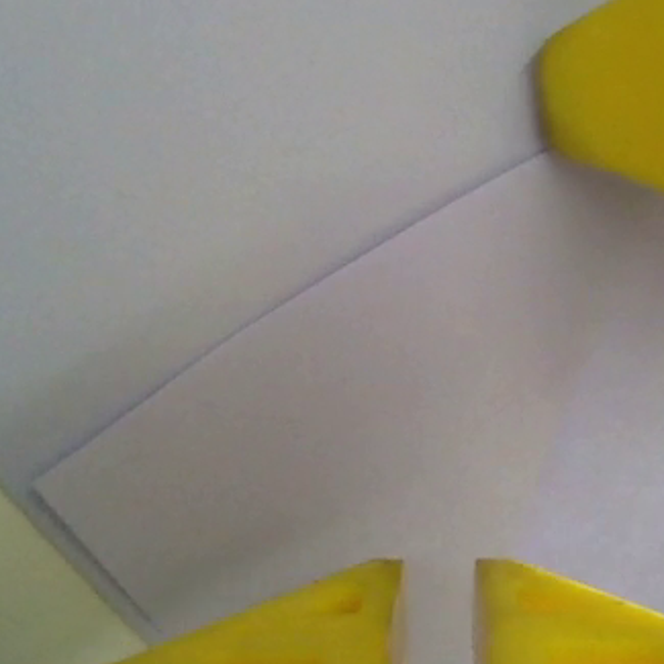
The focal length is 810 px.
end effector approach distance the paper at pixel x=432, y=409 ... 3.8cm
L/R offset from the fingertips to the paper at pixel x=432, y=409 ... left: 0.1cm
